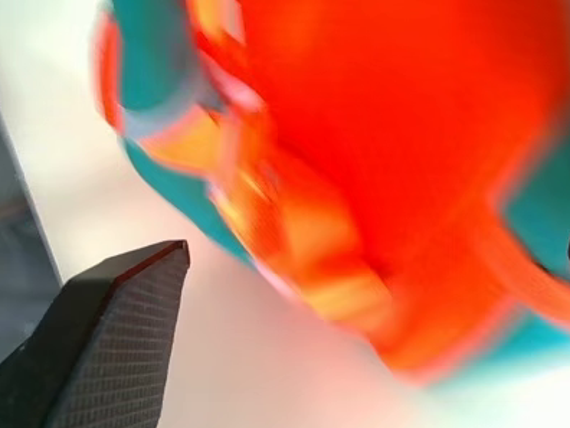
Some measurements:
Q: Given 0.052 m, is pixel 123,411 nearer the camera than that?
A: Nope.
Q: Given 0.1 m, is pixel 88,360 nearer the camera than that?
A: Yep.
Q: Given 0.2 m, is pixel 172,261 nearer the camera than that?
A: Yep.
Q: Given 0.18 m, is pixel 163,254 nearer the camera than that?
A: Yep.
Q: Given 0.1 m, is pixel 141,412 nearer the camera than that?
A: Yep.
Q: Given 0.1 m, is pixel 85,425 nearer the camera than that?
A: Yep.
Q: Can you tell how far pixel 114,293 is from the camera? (in m)
A: 0.076 m.
Q: Next, the distance between pixel 123,411 and pixel 114,293. (in m)
A: 0.015 m.
